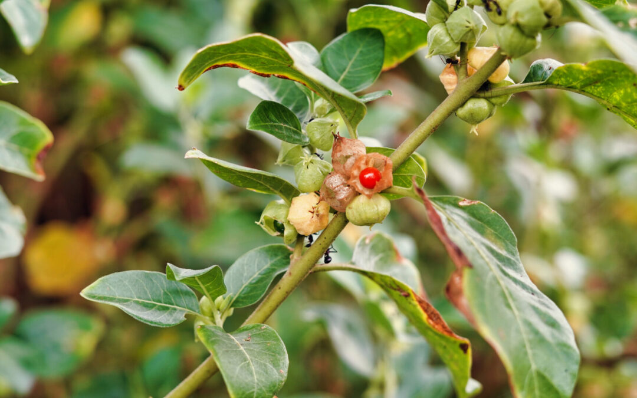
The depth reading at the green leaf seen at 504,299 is 211 millimetres.
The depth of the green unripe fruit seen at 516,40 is 204 millimetres.
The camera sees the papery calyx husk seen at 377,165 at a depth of 221 millimetres.
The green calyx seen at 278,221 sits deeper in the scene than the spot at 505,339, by 31 millimetres.
